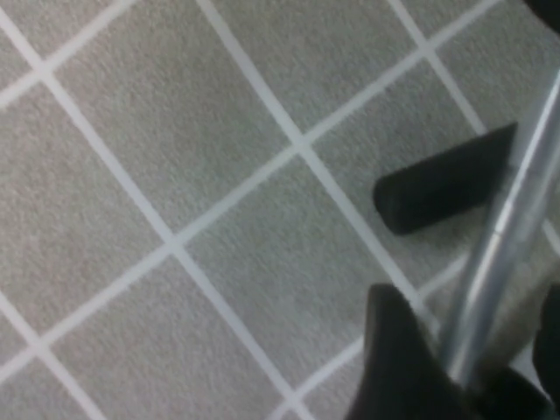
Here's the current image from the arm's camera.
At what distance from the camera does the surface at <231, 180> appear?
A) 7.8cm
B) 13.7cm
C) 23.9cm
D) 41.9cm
B
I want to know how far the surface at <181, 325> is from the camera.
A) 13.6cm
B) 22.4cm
A
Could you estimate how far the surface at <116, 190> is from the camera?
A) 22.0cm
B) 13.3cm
B
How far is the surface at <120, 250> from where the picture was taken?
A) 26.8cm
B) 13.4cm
B
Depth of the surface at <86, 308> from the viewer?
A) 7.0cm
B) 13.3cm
B
